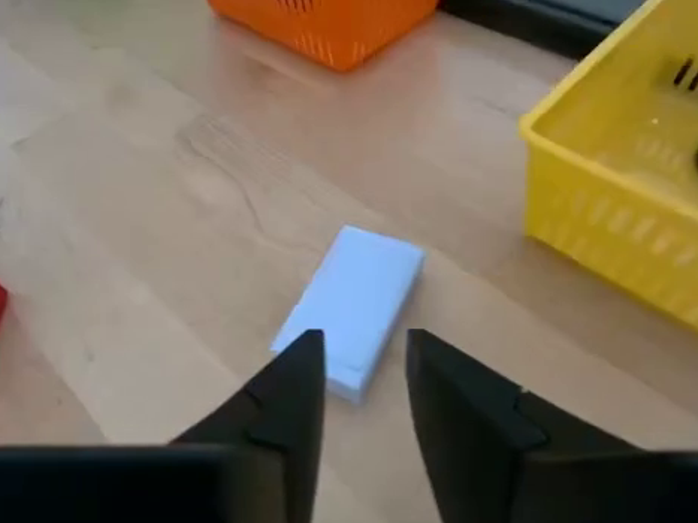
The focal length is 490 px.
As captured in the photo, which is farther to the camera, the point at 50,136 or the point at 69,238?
the point at 50,136

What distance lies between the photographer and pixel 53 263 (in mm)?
213

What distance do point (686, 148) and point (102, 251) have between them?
0.270m

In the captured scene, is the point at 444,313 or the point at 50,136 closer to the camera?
the point at 444,313

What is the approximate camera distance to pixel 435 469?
3.47 inches

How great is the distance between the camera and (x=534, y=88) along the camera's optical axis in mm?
269

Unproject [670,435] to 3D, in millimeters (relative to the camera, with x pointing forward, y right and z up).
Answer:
(162, 103, -56)

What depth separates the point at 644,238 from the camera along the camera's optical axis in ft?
0.535

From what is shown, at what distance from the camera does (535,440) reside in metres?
0.062

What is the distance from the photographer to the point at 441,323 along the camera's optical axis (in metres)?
0.189

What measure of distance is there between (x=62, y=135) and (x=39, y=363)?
0.143 m

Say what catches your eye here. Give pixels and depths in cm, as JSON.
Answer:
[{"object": "yellow tray", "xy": [644, 218], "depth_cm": 15.7}, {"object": "white block", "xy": [353, 307], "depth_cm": 17.6}]

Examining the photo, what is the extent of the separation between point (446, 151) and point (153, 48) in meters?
0.207

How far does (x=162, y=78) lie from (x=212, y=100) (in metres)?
0.044

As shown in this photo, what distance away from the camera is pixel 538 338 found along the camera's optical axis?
18.4cm

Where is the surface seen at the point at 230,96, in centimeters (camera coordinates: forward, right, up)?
(27.9, -6.8, 9.4)

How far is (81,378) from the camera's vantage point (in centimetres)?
18.0

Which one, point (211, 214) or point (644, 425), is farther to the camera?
point (211, 214)
